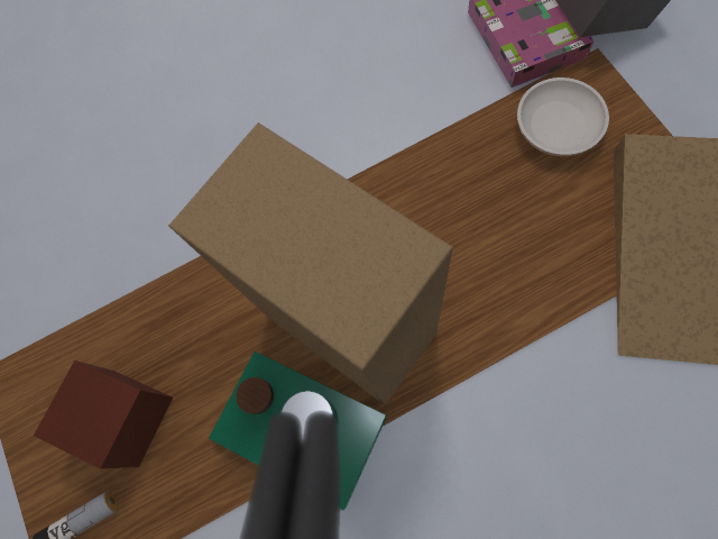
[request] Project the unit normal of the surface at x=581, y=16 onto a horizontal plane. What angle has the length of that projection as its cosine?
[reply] 20°
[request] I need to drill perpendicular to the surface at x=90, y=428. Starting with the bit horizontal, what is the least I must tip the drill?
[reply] 90°
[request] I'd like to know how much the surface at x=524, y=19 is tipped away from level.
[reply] 0°
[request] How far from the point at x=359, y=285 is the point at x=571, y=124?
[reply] 35.3cm
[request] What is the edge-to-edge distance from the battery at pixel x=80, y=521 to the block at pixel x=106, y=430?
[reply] 2.6cm
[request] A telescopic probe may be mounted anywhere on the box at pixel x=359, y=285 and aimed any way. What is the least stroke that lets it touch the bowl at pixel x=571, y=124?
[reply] 19.1cm
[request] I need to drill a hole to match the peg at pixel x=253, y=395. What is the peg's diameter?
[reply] 2.9cm
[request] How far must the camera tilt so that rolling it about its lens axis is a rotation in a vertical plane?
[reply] 71°
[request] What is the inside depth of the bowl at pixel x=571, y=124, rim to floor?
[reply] 1.6cm
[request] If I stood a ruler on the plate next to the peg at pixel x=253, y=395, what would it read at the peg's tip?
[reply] 1.1cm
